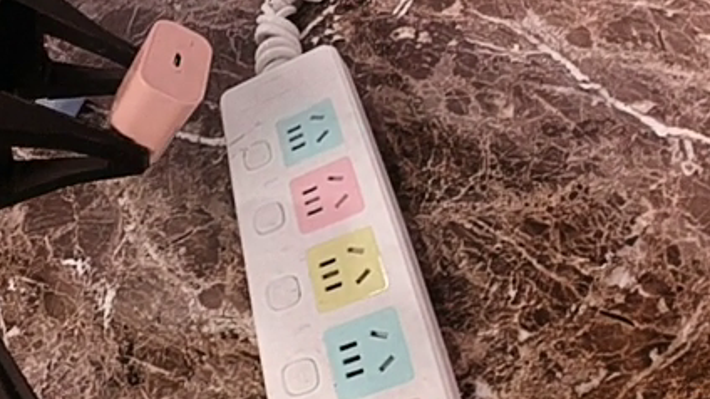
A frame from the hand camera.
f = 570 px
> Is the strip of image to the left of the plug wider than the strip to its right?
no
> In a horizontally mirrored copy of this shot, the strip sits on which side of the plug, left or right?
left
